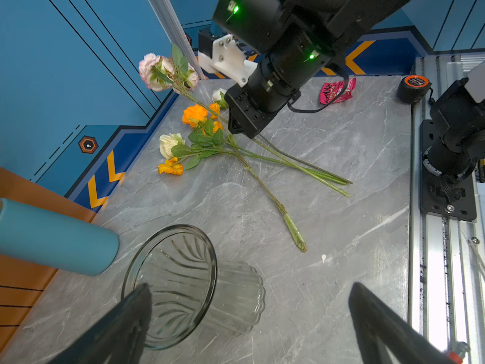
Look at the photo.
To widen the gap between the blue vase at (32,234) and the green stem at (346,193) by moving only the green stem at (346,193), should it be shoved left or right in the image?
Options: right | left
right
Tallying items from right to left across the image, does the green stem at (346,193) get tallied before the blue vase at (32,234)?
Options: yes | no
yes
